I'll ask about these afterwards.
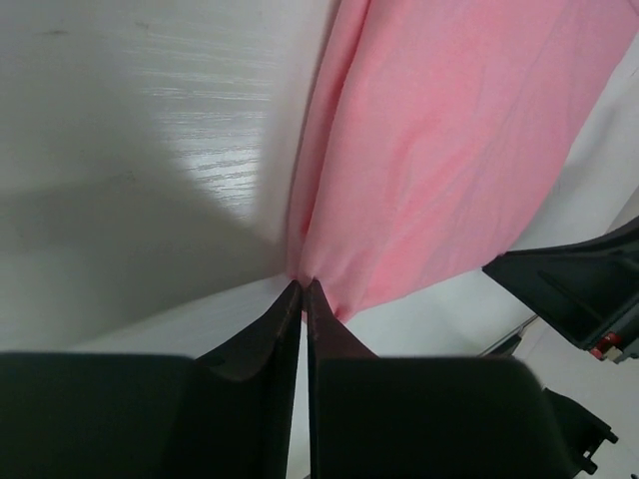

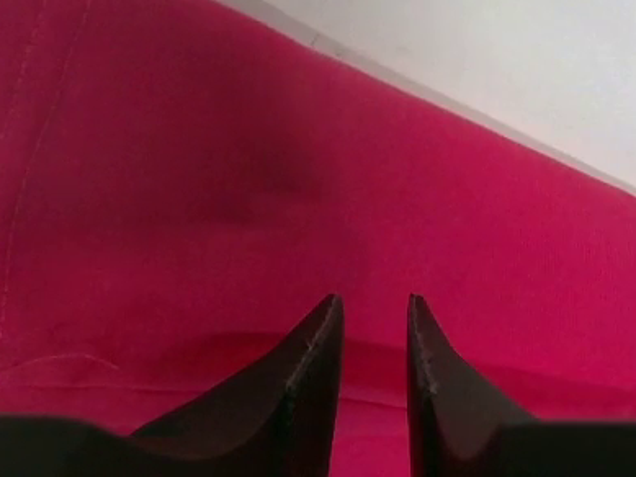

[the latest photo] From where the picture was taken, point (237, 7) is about 143 mm away.
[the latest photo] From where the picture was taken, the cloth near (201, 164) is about 151 mm away.
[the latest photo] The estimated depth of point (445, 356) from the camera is 105 mm.
